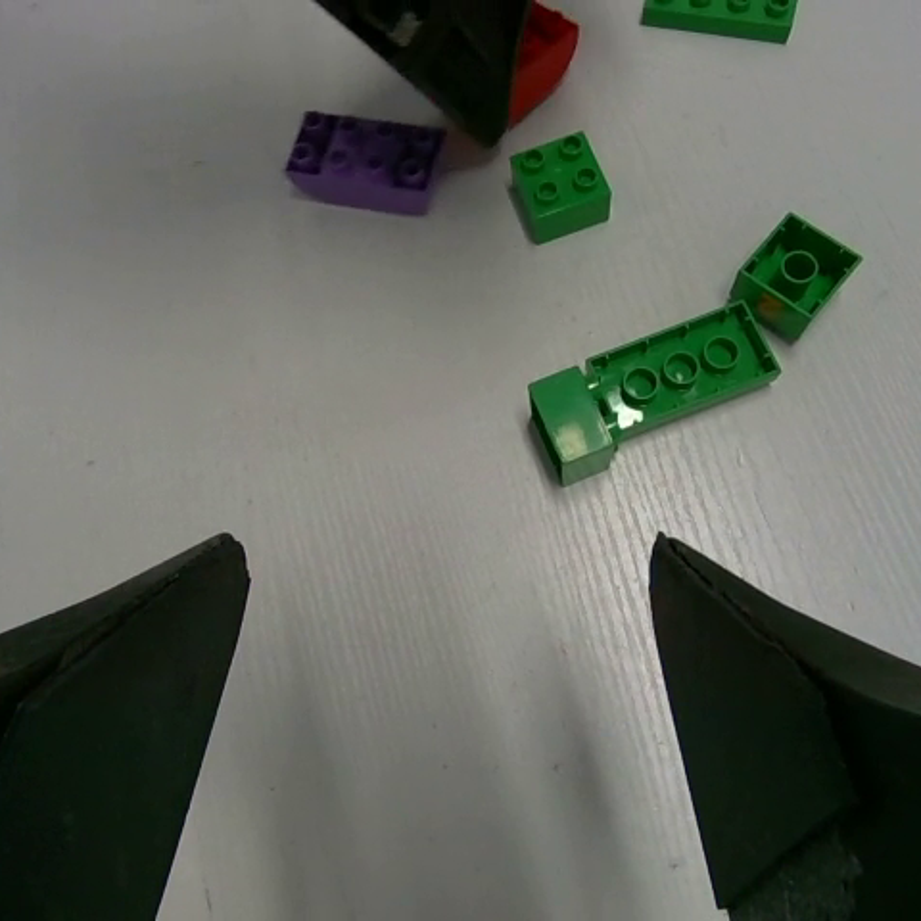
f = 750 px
If a spotlight crossed the photo starting at the right edge, would it light the long green brick @ (710, 359) before or after lighting the centre?
1: before 2: after
1
If a box is put right beside the small green brick @ (561, 187) on its left-hand side in the picture, is it horizontally closer to the long green brick @ (710, 359) than the small green brick @ (561, 187) is?
1: no 2: yes
1
To slide the purple lego @ (352, 162) away from the small green brick @ (561, 187), which way should I push it, right or left, from the camera's view?
1: left 2: right
1
After applying np.flipud to the image, which would appear higher, the long green brick @ (710, 359) or the small green brick @ (561, 187)?
1: the small green brick 2: the long green brick
2
